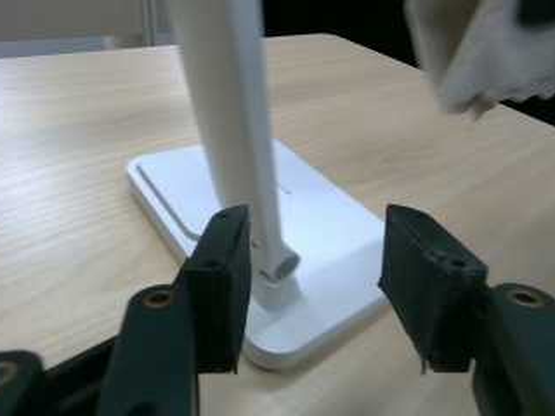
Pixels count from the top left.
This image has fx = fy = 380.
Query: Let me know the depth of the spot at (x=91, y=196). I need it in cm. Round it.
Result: Around 25 centimeters.
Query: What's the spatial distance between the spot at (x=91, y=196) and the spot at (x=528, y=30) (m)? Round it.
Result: Straight line: 0.26 meters.
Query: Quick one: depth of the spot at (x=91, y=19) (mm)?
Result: Close to 1437 millimeters.
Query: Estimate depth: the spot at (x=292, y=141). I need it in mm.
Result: 337 millimeters from the camera.
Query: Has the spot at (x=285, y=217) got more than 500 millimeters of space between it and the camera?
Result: No.
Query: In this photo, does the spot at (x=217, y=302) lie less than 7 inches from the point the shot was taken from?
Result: Yes.
